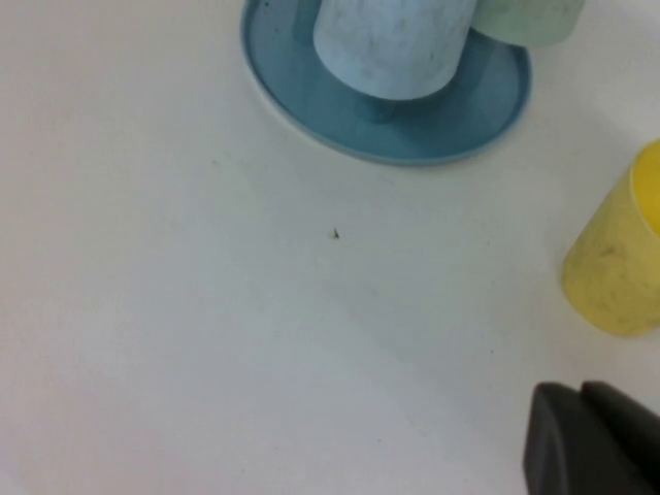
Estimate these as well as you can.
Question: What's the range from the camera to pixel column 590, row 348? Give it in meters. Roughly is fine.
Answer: ~0.33 meters

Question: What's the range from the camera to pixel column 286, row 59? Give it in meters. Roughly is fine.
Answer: ~0.39 meters

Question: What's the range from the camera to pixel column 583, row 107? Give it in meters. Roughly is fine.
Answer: ~0.42 meters

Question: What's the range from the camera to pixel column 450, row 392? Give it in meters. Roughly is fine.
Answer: ~0.31 meters

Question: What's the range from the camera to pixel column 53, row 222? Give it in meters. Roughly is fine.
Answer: ~0.31 meters

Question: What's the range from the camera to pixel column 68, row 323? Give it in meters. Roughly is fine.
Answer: ~0.29 meters

